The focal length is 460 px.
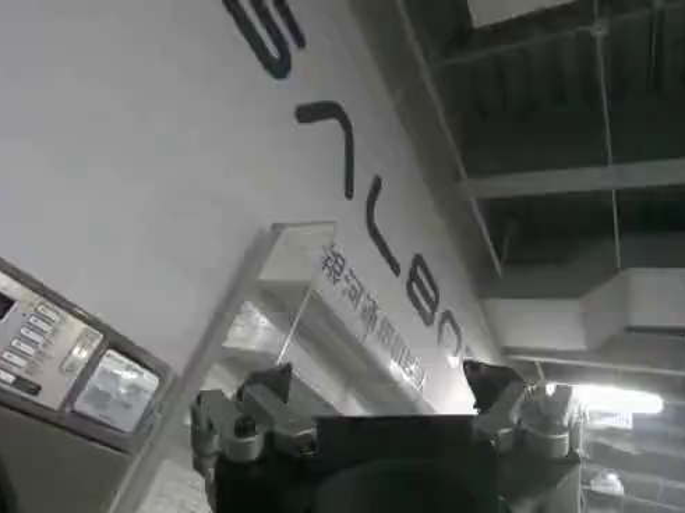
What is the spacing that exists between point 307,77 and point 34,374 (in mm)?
2232

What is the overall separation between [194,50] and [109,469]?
1.69 m

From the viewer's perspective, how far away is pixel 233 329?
1920 millimetres

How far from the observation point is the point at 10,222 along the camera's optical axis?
53.23 inches

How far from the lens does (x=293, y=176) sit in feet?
7.85

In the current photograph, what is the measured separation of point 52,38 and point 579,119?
12.607 feet

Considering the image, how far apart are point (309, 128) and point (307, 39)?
1.555 feet

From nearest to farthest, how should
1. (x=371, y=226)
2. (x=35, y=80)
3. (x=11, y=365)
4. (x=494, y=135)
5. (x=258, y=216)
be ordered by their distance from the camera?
(x=11, y=365)
(x=35, y=80)
(x=258, y=216)
(x=371, y=226)
(x=494, y=135)

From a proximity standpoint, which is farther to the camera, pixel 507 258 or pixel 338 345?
pixel 507 258

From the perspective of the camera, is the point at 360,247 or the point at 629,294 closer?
the point at 360,247

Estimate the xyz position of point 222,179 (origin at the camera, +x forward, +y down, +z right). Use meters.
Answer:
(1.996, -0.329, -0.509)

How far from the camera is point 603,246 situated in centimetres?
480.4

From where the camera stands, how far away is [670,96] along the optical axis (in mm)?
3533

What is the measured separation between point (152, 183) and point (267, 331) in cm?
72.3

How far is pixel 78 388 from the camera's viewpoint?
595mm

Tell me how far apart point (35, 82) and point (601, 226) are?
499.4 centimetres

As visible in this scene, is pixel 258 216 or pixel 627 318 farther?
pixel 627 318

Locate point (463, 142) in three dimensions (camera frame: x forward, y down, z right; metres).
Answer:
(4.427, -1.093, 1.173)

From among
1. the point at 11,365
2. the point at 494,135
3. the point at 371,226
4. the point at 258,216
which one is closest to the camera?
the point at 11,365

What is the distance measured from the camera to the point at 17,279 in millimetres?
530

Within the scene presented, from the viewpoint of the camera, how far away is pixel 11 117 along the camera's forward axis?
4.460ft

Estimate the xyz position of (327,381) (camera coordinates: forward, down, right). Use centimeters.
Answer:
(265.0, 71.7, -8.6)

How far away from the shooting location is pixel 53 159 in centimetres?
144.9
